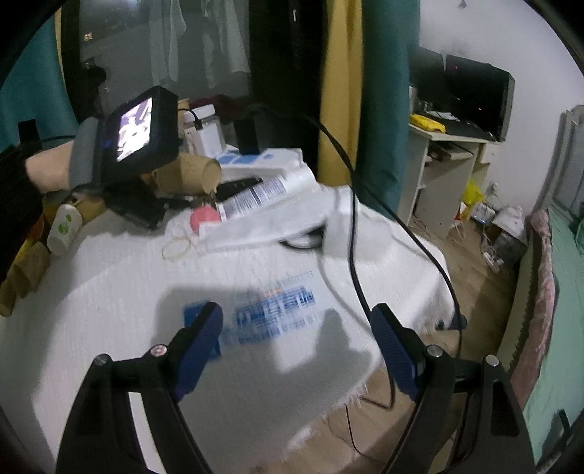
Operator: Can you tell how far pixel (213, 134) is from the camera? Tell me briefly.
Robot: About 33.7 cm from the camera.
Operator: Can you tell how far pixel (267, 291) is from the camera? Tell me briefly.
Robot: About 18.7 cm from the camera.
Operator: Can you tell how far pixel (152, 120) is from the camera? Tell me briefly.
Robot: About 14.5 cm from the camera.
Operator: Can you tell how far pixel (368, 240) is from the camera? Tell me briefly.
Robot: About 19.0 cm from the camera.
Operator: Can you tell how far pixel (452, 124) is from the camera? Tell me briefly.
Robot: About 71.2 cm from the camera.
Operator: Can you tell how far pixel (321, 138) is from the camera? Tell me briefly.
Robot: About 67.7 cm from the camera.
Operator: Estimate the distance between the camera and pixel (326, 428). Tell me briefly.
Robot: Roughly 59.6 cm from the viewpoint.
